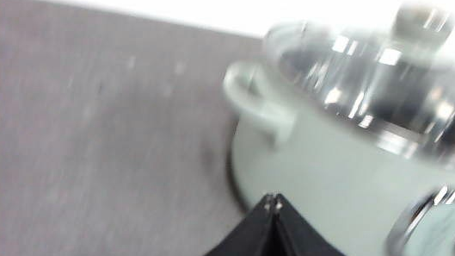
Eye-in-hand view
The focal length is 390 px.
<question>In which direction and by how much should the end effector translate sideways to align with the pot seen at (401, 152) (inches)? No need to be exact.</question>
<answer>Right: 3 inches</answer>
<question>Distance of the pot from the lens (inches)? No need to be exact.</question>
<answer>10 inches</answer>
